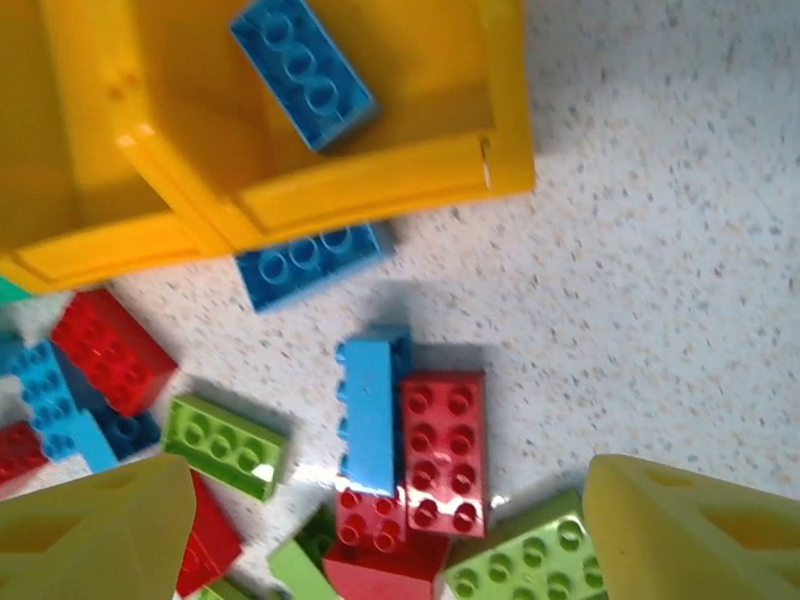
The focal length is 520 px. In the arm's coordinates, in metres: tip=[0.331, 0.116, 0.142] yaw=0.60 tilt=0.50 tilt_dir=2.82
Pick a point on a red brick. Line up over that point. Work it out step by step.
Red brick: pixel (444, 449)
Spot straight below the gripper: (483, 349)
Gap right in the image ≈ -0.012 m
Gap up in the image ≈ -0.038 m
Image right, in the arm's axes = (cos(yaw), sin(yaw)) = (cos(0.60), sin(0.60)) = (0.825, 0.565)
Image up, in the arm's axes = (-sin(yaw), cos(yaw)) = (-0.565, 0.825)
Move = gap right · image right + gap up · image up = -0.012 · (0.825, 0.565) + (-0.038) · (-0.565, 0.825) = (0.012, -0.038) m
Target = tip + move = (0.331, 0.116) + (0.012, -0.038) = (0.343, 0.078) m
Distance to move = √(0.012² + (-0.038)²) = 0.040 m
Lined up before the move (within 0.02 m)? 0.040 ≥ 0.02, so no
